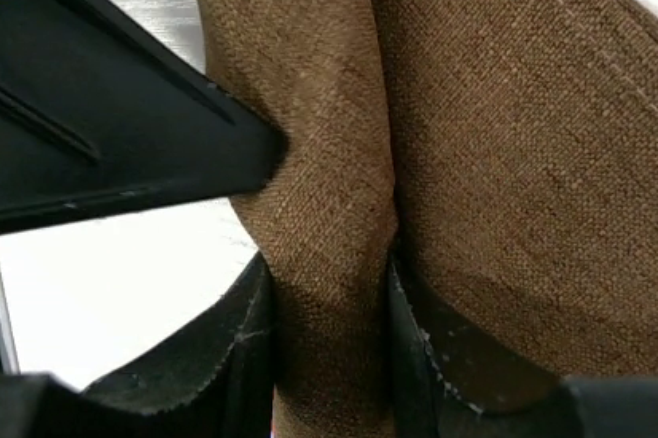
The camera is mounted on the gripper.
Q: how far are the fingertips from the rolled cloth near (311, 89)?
My estimate: 5.1 cm.
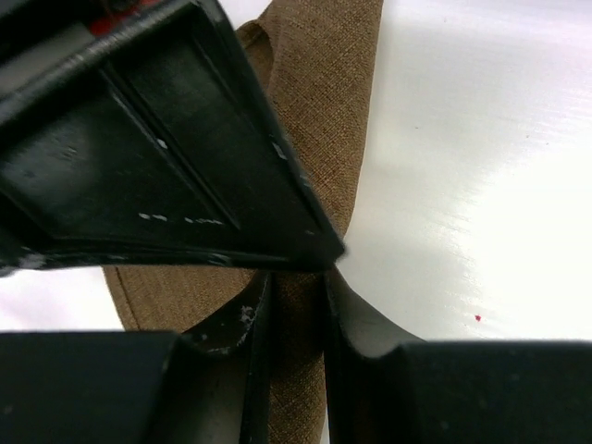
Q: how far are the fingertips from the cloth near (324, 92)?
My estimate: 6.9 cm.
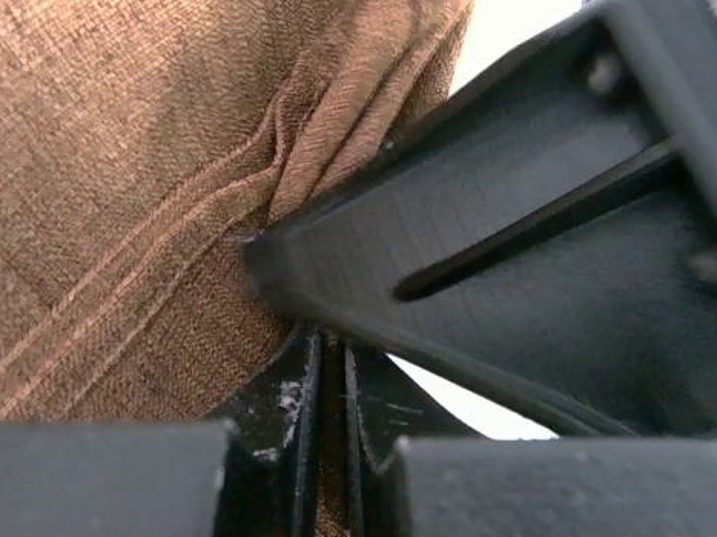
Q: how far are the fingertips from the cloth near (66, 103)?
My estimate: 7.7 cm.
